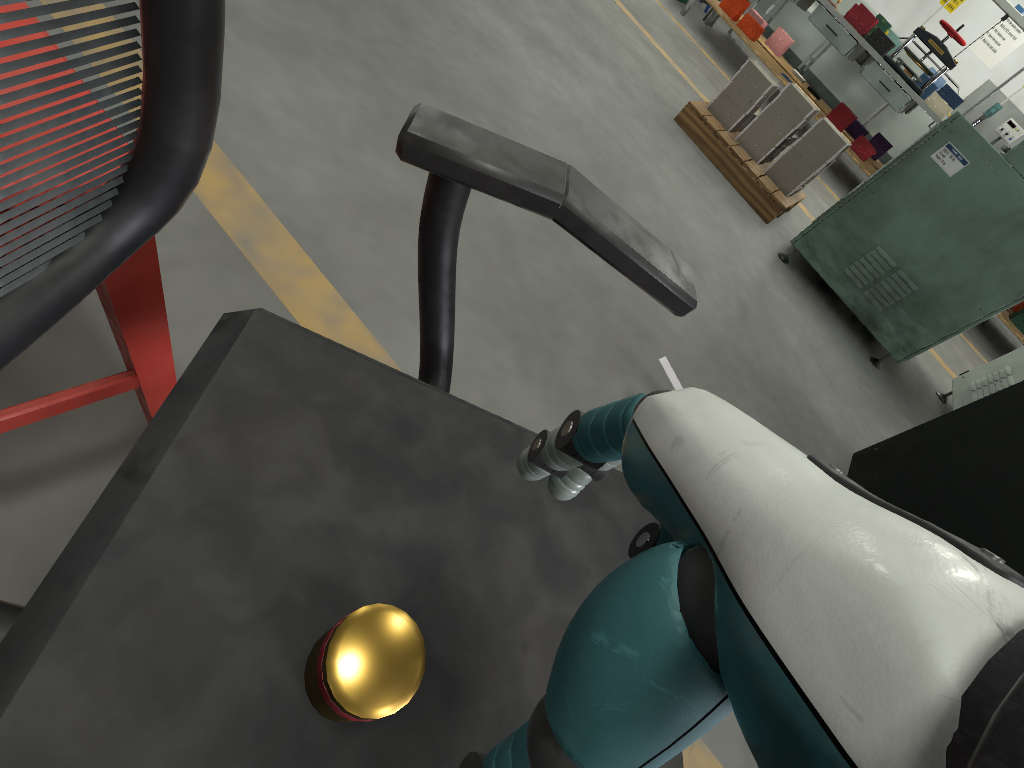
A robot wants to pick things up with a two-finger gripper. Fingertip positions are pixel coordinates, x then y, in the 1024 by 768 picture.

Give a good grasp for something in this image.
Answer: [[341, 596], [378, 740]]

